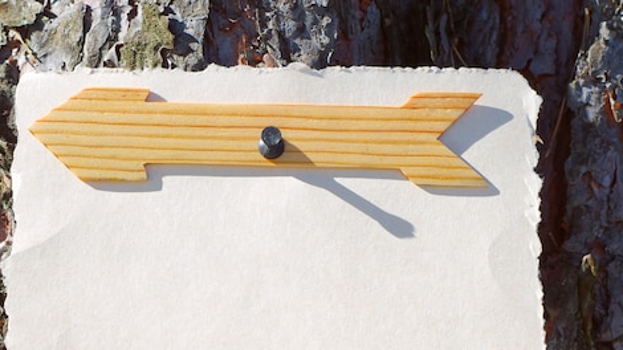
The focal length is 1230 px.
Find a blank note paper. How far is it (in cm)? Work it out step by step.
Location: (277, 301)
Edge pixels: (11, 317), (540, 289)
Size in pixels = sqrt((540 - 11)^2 + (317 - 289)^2) = 530 px
Physical size: about 19.9 cm
Depth = focal length * physical size / size in pixels = 1230 * 19.9 / 530 = 46.2 cm
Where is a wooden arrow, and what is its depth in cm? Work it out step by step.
Location: (236, 135)
Edge pixels: (29, 127), (483, 179)
Size in pixels = sqrt((483 - 29)^2 + (179 - 127)^2) = 457 px
Physical size: about 17.3 cm
Depth = focal length * physical size / size in pixels = 1230 * 17.3 / 457 = 46.6 cm
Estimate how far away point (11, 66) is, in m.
0.510
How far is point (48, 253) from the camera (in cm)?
46.2
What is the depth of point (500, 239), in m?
0.469
